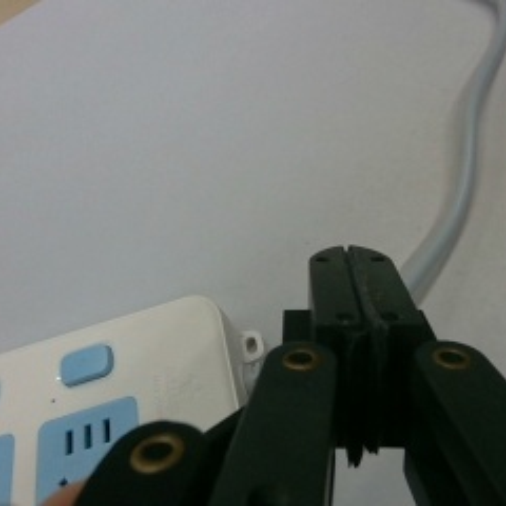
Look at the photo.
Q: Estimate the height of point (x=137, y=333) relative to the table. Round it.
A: It's 3cm up.
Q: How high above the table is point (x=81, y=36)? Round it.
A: Its height is 0cm.
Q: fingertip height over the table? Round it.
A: The tips are 8cm up.
